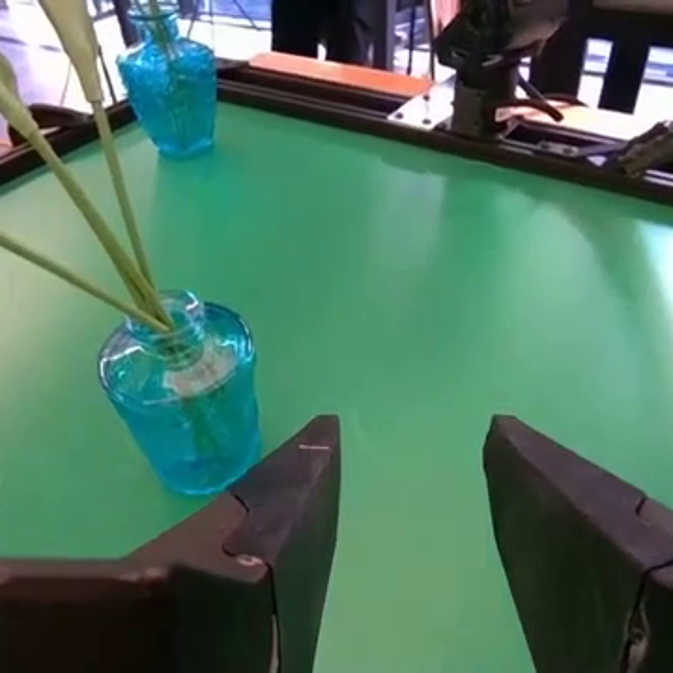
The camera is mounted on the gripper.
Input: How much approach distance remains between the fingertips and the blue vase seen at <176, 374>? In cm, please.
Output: 14.6
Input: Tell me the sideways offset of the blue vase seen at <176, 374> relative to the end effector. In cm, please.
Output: left: 8.2
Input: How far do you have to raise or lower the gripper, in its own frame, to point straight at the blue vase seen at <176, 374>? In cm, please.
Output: down: 4.8
